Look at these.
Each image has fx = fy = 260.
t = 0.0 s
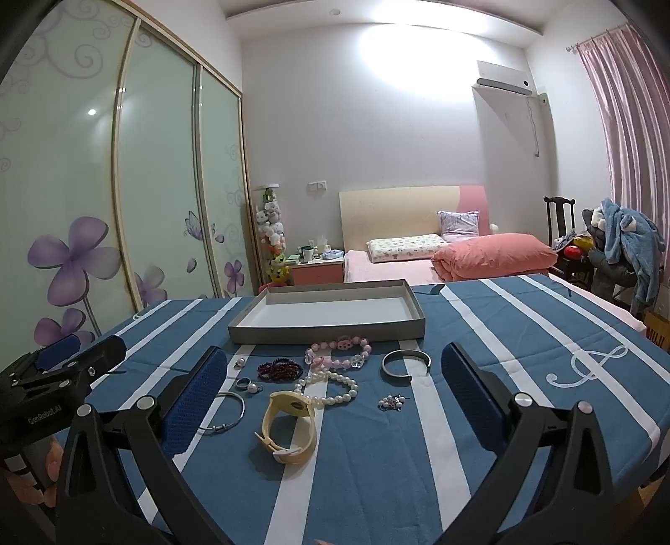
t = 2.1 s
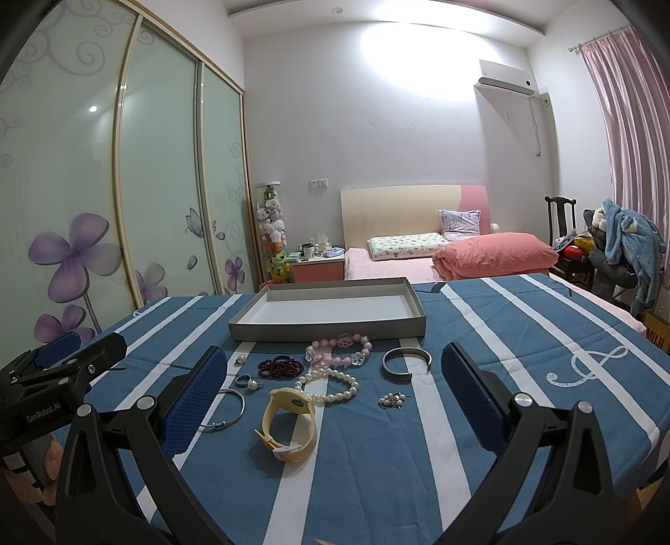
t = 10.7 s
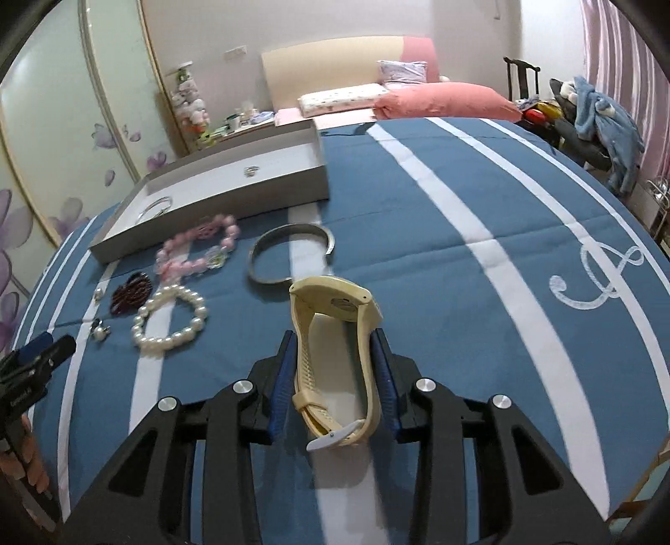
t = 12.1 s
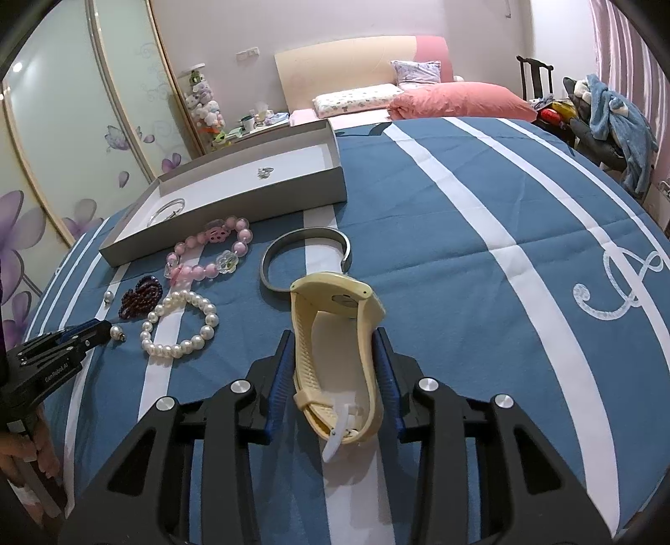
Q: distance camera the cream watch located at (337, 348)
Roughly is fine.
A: 14 centimeters
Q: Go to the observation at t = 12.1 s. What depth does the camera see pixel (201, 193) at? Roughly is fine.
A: 33 centimeters
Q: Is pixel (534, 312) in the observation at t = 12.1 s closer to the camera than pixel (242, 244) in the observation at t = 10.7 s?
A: Yep
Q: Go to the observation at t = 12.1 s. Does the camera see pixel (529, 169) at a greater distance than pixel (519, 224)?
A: Yep
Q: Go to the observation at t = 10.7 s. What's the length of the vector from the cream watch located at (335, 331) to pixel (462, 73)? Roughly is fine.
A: 283 centimeters
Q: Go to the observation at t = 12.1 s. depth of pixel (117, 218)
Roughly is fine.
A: 41 centimeters
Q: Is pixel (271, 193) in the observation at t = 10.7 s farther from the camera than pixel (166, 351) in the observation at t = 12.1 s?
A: Yep
